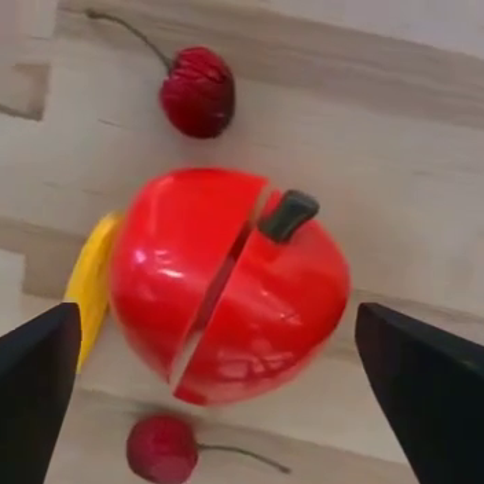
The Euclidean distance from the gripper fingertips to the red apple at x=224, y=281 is 2 cm.
